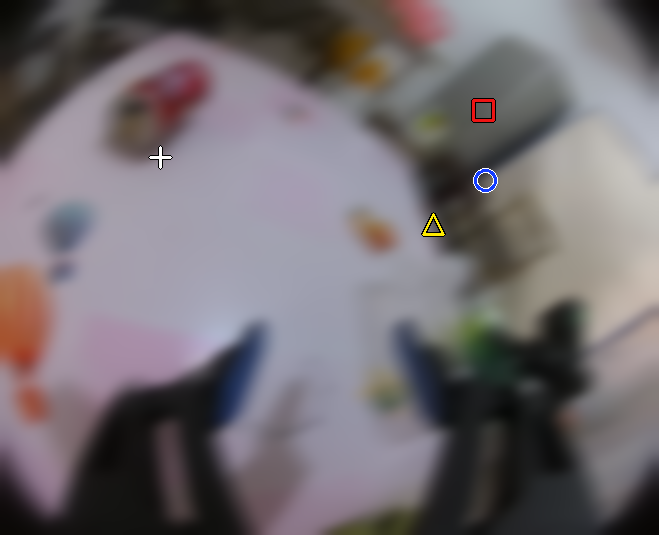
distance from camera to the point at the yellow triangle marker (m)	1.706
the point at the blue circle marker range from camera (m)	1.619
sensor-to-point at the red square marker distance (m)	1.295
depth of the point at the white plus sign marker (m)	0.170
